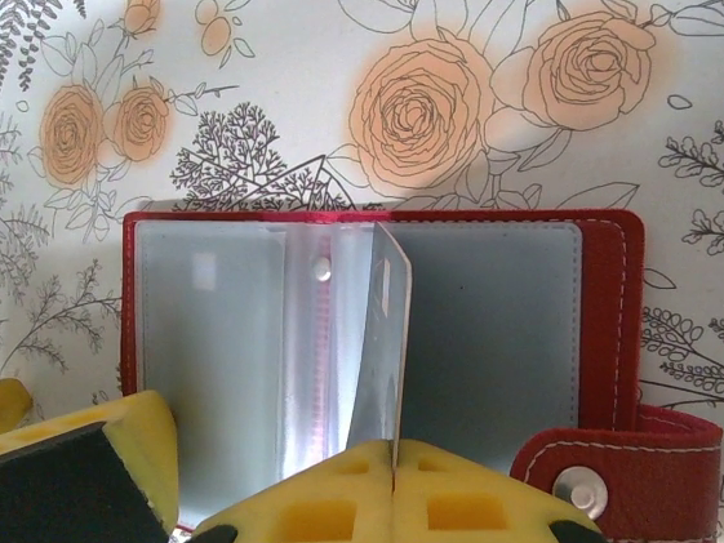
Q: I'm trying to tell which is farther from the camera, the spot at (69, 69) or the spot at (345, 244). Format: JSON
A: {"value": "spot at (69, 69)"}
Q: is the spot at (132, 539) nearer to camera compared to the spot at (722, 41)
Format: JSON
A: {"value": false}
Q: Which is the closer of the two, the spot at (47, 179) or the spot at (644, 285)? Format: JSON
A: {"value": "spot at (644, 285)"}
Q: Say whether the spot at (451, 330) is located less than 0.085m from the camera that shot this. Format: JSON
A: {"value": false}
